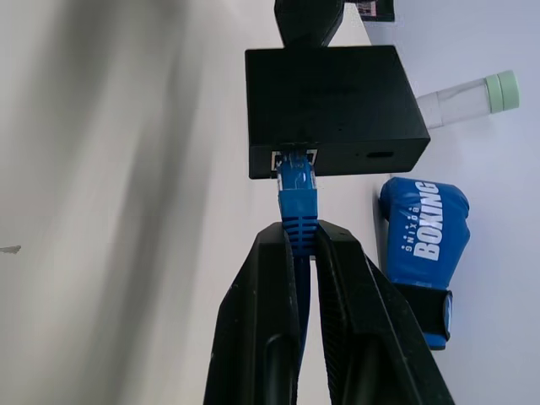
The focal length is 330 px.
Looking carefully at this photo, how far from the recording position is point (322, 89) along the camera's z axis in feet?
0.356

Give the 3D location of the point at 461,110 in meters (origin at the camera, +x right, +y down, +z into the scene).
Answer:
(0.318, -0.148, 0.534)

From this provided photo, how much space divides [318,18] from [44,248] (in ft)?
0.470

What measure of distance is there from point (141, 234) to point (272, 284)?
0.401 ft

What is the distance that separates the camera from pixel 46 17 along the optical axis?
0.147 meters

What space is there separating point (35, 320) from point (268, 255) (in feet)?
0.345

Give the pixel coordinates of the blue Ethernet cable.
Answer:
[297,197]

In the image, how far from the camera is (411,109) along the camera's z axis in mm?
104

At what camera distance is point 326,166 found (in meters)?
0.108

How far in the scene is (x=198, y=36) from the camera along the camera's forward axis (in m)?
0.242

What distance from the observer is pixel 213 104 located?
0.243 metres

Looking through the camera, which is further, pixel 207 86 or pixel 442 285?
pixel 442 285

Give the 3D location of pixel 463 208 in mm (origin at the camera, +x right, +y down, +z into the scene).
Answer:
(288, 10, 480)

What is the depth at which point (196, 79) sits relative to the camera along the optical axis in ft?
0.756

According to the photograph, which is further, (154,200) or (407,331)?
(154,200)

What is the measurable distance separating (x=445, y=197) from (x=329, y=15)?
16.71 inches

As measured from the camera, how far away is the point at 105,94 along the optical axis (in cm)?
16.6

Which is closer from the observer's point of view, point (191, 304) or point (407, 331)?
point (407, 331)
